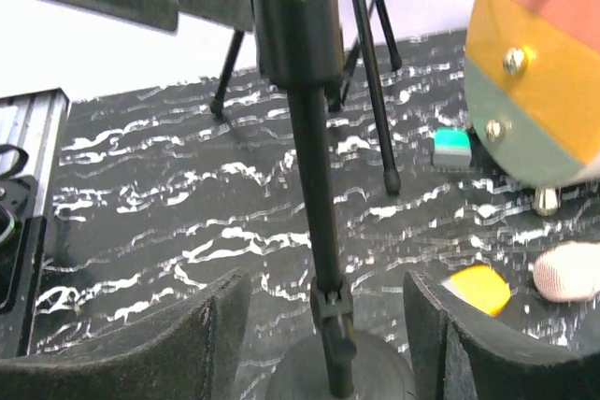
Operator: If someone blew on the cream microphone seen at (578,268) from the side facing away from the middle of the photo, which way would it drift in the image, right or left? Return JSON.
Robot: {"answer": "left"}
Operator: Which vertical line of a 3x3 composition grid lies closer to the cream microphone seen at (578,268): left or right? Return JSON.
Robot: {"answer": "right"}
